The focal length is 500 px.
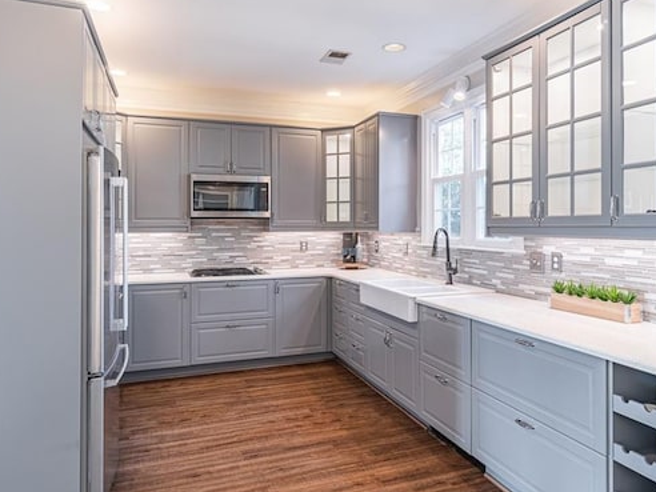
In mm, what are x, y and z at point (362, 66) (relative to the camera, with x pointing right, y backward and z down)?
(286, -4148, -1487)

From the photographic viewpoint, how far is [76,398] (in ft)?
7.22

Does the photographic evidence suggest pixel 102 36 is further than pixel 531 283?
Yes

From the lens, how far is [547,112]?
2502 millimetres

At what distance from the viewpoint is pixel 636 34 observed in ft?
6.58

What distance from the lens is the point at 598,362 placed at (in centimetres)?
185

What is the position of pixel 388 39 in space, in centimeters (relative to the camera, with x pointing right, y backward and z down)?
(43, -353, -146)

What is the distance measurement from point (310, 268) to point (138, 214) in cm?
180

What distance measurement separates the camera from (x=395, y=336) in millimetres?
3553

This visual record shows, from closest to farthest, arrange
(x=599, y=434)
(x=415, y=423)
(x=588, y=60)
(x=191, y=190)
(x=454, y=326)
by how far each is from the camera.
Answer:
1. (x=599, y=434)
2. (x=588, y=60)
3. (x=454, y=326)
4. (x=415, y=423)
5. (x=191, y=190)

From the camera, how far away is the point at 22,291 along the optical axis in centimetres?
213

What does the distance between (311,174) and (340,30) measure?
200 centimetres

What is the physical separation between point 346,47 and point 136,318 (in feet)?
9.26

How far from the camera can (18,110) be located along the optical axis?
213cm

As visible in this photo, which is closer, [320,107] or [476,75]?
[476,75]

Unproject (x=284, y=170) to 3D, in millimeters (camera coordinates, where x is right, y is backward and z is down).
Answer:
(-431, -5155, -771)

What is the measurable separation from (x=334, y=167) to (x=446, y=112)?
1.50 meters

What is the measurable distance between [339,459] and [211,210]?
280 cm

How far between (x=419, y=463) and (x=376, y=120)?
2914 mm

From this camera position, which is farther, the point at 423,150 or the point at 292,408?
the point at 423,150

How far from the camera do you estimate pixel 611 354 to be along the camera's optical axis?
1.77 metres

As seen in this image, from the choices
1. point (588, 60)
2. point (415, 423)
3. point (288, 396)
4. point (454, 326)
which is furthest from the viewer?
point (288, 396)

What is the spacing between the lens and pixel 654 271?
2249mm
